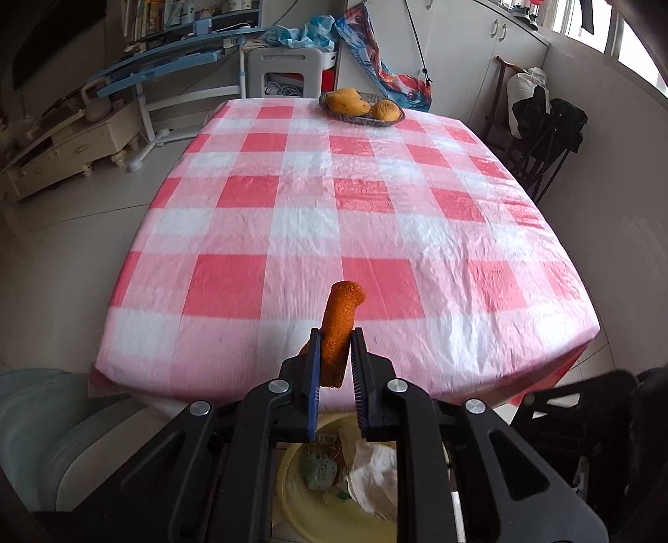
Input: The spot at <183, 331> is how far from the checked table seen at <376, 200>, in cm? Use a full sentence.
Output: The distance from the checked table seen at <376, 200> to the spot at <183, 331> is 20.3 centimetres.
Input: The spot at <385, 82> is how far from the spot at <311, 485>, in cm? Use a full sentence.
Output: The distance from the spot at <311, 485> to the spot at <385, 82> is 141.3 centimetres.
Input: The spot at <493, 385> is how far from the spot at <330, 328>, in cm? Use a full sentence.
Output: The distance from the spot at <330, 328> to the spot at <493, 385> is 14.0 centimetres.
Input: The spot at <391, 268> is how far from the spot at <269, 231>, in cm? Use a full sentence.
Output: The distance from the spot at <269, 231> to the spot at <391, 268> is 10.1 centimetres.
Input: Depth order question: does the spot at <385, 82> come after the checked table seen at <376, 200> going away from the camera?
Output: yes
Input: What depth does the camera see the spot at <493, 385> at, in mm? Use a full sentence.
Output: From the viewpoint of this photo, the spot at <493, 385> is 151 millimetres away.
